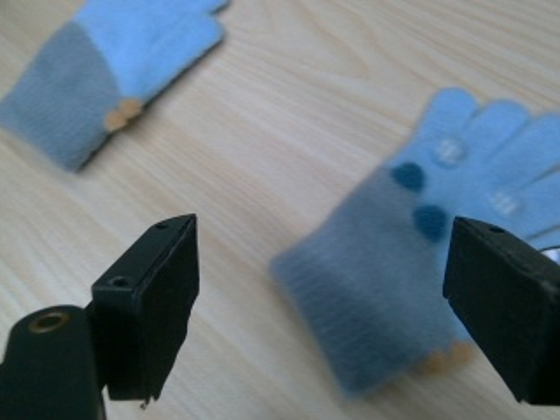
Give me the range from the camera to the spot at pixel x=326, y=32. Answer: 0.188 m.
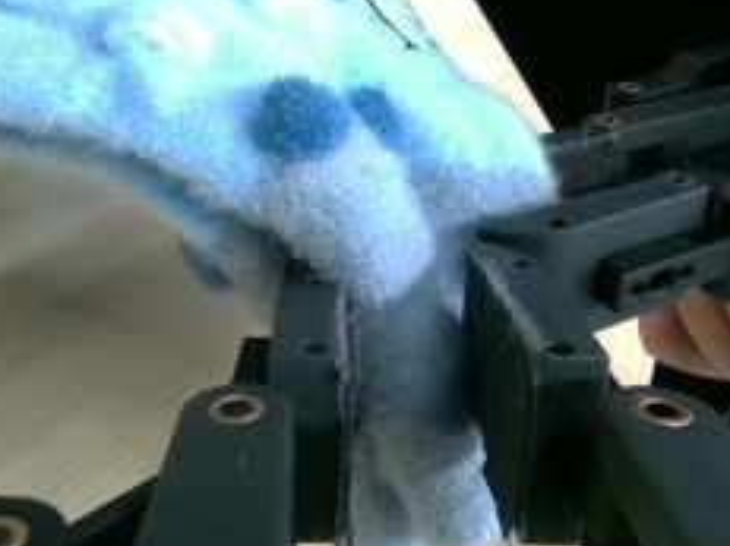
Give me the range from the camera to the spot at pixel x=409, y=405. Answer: 0.088 m.
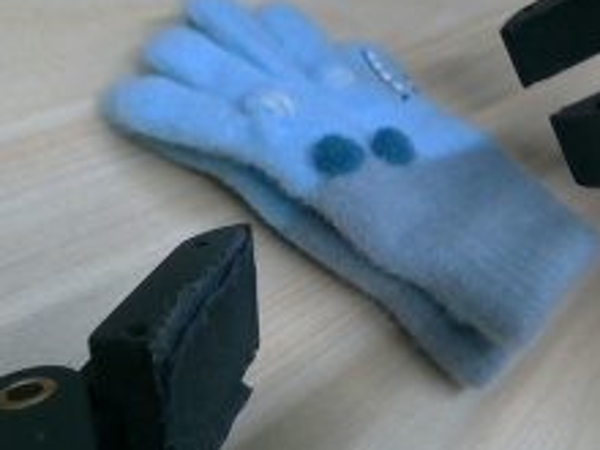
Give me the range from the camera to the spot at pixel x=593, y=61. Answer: 0.287 m.
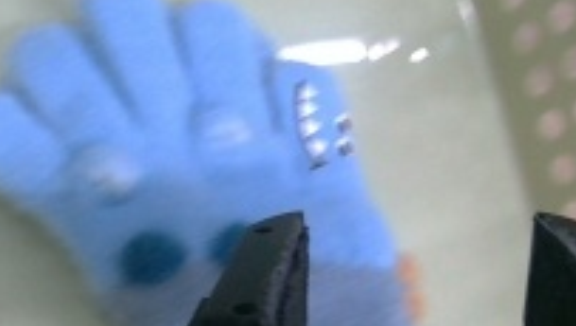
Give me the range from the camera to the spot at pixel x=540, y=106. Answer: 0.196 m.
